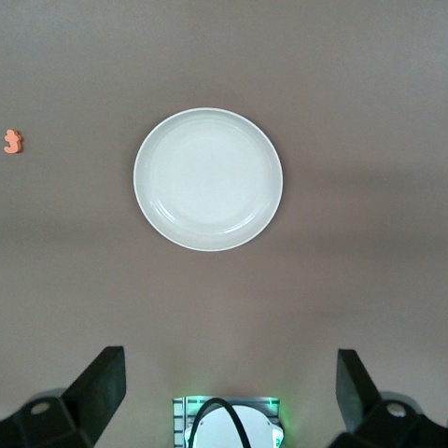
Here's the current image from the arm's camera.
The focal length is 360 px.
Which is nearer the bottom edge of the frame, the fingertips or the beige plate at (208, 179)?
The fingertips.

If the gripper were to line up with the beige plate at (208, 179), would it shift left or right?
Left.

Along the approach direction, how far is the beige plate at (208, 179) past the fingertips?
Roughly 0.350m.

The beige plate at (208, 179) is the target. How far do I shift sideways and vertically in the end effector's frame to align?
Left: 0.054m / up: 0.083m.

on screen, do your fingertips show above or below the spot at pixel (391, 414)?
Above.

